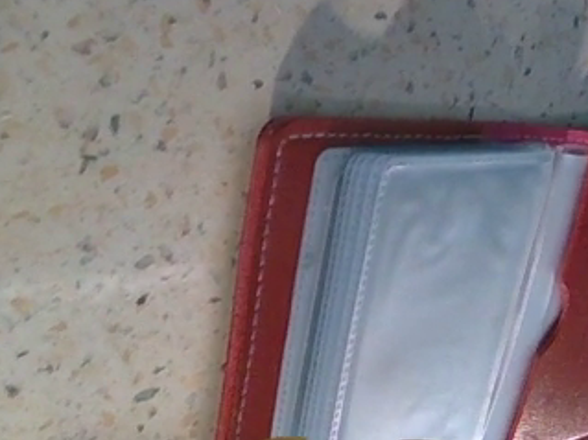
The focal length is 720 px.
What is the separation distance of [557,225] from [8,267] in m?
0.131

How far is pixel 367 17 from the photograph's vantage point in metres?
0.132

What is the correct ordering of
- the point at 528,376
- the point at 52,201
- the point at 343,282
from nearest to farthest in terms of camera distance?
the point at 52,201 → the point at 343,282 → the point at 528,376

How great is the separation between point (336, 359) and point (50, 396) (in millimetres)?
52

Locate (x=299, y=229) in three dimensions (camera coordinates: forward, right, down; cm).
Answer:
(13.1, 0.1, 0.2)

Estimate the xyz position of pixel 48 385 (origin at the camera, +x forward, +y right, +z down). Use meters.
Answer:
(0.122, -0.040, 0.028)

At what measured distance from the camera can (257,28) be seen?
0.120 metres

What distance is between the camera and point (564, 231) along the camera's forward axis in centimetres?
18.3

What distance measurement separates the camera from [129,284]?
12.4 cm

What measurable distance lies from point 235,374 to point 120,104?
55 mm

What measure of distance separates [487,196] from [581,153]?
44 mm

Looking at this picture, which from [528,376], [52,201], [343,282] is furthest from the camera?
[528,376]

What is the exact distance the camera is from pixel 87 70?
0.107 metres

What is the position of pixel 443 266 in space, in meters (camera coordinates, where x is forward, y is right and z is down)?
(0.149, 0.031, 0.010)

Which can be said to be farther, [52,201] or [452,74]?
[452,74]

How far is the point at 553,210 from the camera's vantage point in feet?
0.584

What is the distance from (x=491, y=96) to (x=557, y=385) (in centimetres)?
9.8

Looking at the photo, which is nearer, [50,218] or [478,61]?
[50,218]

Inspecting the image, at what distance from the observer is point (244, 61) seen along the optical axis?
121mm

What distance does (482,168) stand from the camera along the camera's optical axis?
0.146 meters

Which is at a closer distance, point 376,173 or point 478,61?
point 376,173

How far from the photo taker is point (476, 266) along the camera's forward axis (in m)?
0.156
